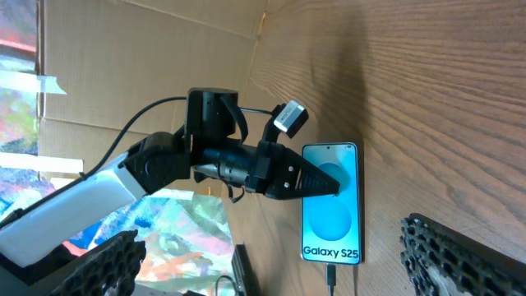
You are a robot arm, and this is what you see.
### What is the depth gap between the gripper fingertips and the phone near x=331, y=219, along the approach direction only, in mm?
194

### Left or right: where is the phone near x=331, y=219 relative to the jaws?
right

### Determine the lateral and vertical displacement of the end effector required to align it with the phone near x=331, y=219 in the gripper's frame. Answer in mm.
right: 87, down: 149

